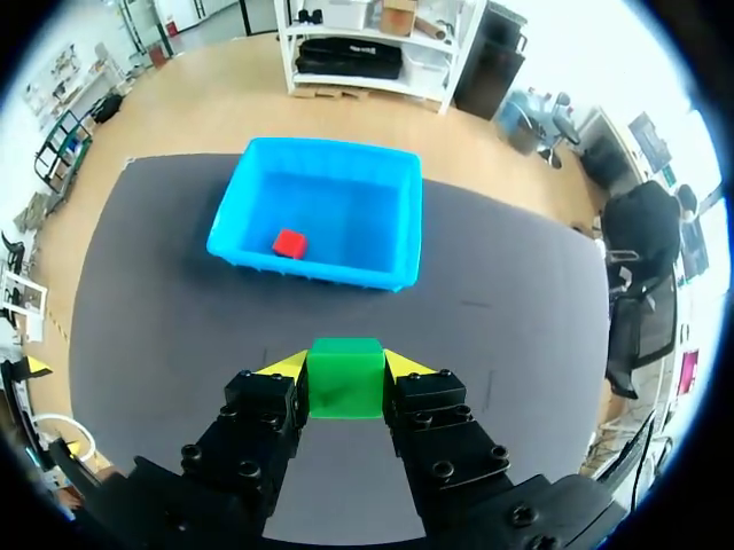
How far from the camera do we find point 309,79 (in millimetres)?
1277

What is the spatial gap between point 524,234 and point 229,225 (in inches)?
17.54

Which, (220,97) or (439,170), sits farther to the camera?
(220,97)

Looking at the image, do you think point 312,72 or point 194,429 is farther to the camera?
point 312,72

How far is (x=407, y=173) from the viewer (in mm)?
298

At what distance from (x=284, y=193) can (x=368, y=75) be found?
147.0 centimetres

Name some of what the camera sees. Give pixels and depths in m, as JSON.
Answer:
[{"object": "green cube", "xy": [344, 384], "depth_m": 0.094}]

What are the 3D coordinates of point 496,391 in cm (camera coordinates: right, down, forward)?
(19.7, 17.3, 26.3)

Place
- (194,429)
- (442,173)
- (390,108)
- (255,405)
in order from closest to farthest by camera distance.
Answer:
(255,405) → (194,429) → (442,173) → (390,108)

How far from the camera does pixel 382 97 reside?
1.38m

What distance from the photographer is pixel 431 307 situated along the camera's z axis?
296 mm

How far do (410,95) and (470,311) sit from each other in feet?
5.61

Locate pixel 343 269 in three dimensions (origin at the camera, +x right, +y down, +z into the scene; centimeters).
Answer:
(-1.0, 0.2, 23.1)

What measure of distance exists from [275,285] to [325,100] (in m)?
1.57

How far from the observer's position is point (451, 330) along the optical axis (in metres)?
0.29

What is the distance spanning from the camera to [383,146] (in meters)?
1.24

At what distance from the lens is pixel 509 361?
0.28 meters

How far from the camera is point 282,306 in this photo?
28.8 centimetres
